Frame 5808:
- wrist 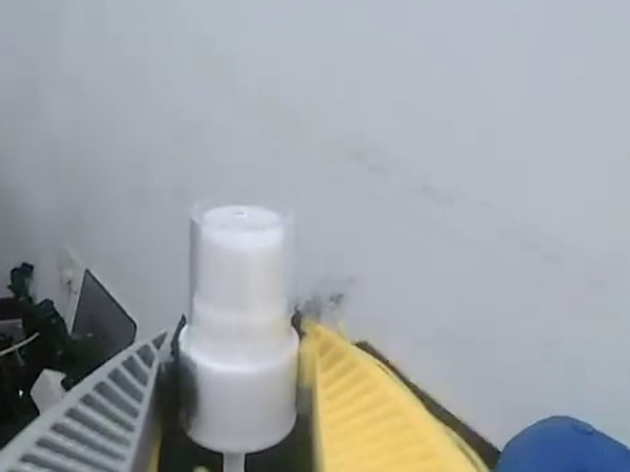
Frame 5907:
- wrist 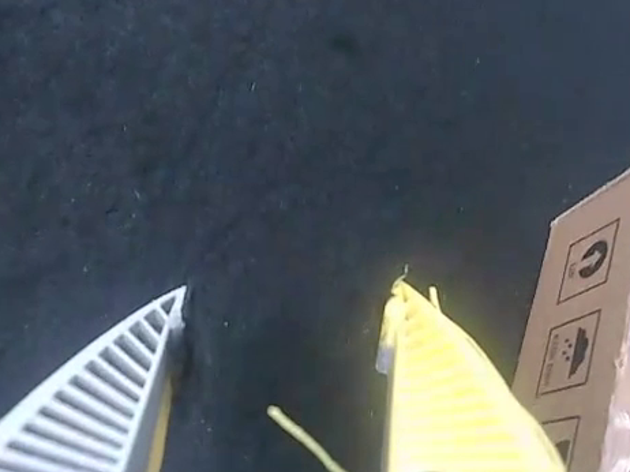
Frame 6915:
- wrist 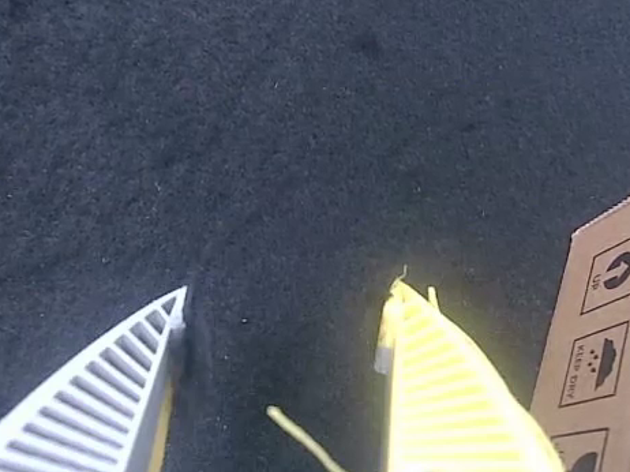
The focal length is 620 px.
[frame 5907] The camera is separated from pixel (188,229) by 20 centimetres.
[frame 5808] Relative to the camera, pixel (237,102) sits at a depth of 85 centimetres.
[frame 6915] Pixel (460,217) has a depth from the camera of 23 centimetres.
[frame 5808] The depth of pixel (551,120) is 56 centimetres.
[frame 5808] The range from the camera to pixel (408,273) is 68 centimetres.
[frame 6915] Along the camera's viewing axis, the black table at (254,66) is 23 centimetres out.
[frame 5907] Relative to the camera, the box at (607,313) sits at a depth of 18 centimetres.
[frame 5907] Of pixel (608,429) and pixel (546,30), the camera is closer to pixel (608,429).
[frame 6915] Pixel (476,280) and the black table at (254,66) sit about 11 centimetres from each other.
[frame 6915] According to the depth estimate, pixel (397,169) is 23 centimetres from the camera.
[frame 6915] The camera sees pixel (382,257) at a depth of 21 centimetres.
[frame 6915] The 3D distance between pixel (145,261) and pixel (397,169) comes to 10 centimetres.
